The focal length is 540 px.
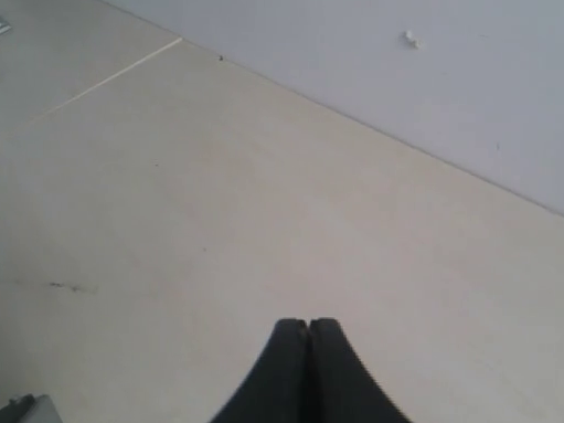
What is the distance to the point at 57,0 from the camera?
1.233 metres

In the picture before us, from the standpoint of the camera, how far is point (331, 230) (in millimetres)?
510

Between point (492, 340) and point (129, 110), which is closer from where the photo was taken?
point (492, 340)

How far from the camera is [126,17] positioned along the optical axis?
3.459ft

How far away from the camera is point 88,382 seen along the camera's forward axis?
457 mm

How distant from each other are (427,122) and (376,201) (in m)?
0.093

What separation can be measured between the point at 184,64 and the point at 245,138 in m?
0.256

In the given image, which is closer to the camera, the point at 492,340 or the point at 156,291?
the point at 492,340

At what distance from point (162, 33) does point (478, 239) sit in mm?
701

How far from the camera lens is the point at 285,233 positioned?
522 mm

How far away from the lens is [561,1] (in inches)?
13.45

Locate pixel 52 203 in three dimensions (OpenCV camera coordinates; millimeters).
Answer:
(-270, -9, 658)

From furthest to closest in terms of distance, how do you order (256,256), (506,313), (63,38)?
(63,38) > (256,256) > (506,313)

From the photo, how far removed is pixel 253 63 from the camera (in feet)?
2.494

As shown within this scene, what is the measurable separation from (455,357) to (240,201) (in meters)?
0.276

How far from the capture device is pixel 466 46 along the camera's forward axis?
434mm

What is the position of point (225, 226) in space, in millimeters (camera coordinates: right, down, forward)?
(-57, 16, 552)

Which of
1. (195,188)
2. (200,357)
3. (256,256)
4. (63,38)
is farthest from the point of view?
(63,38)

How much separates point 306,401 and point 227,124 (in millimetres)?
614

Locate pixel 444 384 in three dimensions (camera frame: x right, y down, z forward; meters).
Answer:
(0.112, 0.120, 0.375)

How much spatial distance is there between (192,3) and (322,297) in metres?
0.542

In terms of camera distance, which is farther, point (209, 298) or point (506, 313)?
point (209, 298)

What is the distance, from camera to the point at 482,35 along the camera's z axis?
16.24 inches
